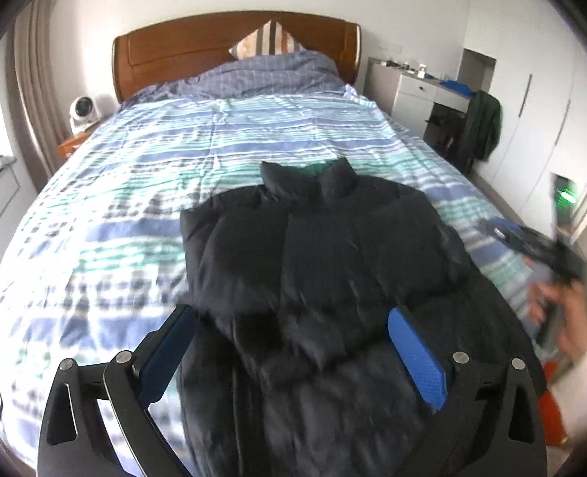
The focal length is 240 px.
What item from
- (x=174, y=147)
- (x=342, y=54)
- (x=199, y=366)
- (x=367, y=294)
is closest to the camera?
(x=199, y=366)

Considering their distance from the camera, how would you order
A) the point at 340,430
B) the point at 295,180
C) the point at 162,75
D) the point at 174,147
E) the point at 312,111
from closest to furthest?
the point at 340,430
the point at 295,180
the point at 174,147
the point at 312,111
the point at 162,75

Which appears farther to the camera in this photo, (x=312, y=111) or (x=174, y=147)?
(x=312, y=111)

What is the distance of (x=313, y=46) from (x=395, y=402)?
1826mm

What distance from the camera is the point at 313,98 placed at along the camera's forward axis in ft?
3.429

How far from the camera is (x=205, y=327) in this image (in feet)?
0.791

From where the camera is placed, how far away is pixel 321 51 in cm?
126.6

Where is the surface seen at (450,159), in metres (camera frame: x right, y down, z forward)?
(1.331, -0.668, 1.597)

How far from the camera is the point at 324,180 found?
0.476 metres

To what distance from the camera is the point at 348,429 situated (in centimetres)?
17.5

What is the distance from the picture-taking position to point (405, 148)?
682mm

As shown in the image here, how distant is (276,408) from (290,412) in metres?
0.015

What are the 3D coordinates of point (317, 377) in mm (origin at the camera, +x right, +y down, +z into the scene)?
(26, 151, 223)

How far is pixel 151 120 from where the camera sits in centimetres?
78.4

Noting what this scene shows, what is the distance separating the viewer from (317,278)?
11.39 inches

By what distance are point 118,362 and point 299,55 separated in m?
1.600

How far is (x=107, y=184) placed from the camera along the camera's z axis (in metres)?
0.467

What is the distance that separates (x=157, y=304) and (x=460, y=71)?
9.763ft

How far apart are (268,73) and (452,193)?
3.771 feet

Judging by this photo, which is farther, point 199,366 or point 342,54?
point 342,54

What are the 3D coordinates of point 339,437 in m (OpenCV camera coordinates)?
(0.046, 0.198, 0.169)

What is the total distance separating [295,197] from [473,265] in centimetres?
36.3

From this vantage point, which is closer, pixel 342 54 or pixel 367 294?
pixel 367 294
